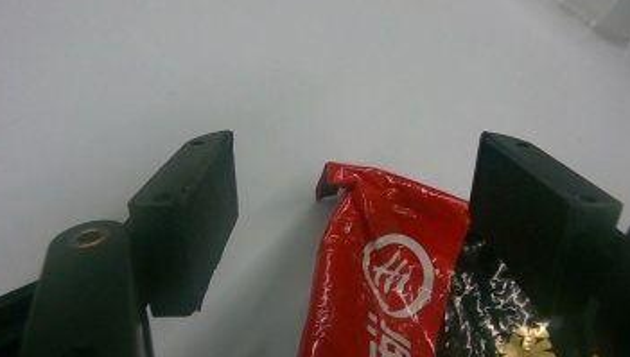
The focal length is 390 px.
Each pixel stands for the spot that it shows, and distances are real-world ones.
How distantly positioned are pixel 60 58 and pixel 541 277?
182 mm

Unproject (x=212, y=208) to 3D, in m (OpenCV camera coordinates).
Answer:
(-0.023, 0.007, 0.090)

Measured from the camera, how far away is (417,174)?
0.170 metres

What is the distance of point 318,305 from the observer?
0.106m

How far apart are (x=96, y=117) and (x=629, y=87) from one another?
30.8 centimetres

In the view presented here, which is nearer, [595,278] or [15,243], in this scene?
[595,278]

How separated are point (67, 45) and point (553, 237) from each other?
18.4cm

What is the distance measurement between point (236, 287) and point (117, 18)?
13.2 centimetres

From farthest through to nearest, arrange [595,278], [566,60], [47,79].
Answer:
[566,60] → [47,79] → [595,278]

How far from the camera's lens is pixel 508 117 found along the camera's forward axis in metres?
0.203

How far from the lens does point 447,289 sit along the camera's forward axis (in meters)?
0.123

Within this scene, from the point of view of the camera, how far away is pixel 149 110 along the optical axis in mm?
155

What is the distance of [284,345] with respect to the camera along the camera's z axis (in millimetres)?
124

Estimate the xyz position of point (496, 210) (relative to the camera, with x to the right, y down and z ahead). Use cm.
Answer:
(4.5, 0.8, 9.4)

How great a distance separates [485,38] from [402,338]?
198mm

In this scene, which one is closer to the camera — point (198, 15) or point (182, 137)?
point (182, 137)

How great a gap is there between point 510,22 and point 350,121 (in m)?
0.157

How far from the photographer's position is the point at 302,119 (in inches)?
6.71

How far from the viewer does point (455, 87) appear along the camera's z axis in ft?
0.672

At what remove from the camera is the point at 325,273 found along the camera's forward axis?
111 mm

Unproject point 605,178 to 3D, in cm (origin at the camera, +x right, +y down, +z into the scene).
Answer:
(15.3, 0.0, 19.7)

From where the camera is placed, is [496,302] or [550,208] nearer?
[550,208]

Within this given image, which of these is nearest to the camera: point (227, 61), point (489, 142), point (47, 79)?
point (489, 142)
